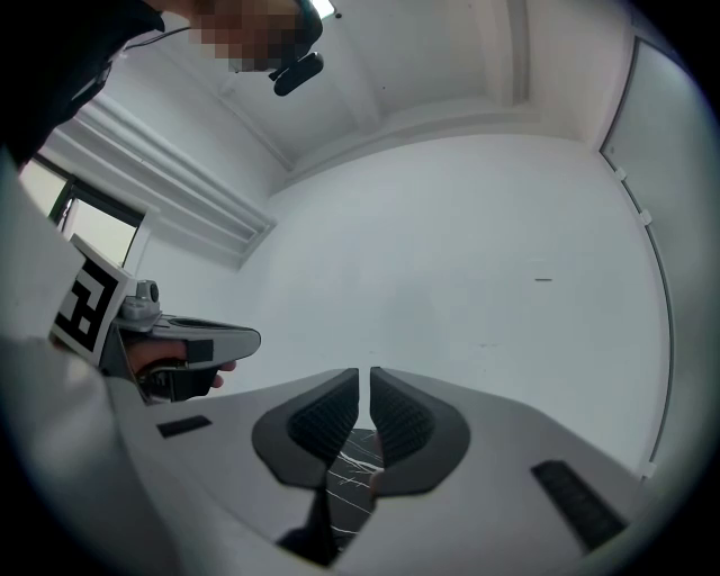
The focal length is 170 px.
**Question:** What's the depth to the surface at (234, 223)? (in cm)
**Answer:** Estimated at 136.8 centimeters.

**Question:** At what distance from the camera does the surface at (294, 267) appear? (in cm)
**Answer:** Maybe 112.8 centimeters.

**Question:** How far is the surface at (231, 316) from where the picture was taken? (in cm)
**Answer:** The depth is 137.8 centimeters.

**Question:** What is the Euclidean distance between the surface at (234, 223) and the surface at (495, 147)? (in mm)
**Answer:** About 2171 millimeters.

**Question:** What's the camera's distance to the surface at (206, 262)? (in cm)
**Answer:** Depth: 124.1 centimeters.

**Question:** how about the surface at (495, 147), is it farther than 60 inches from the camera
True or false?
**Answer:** false

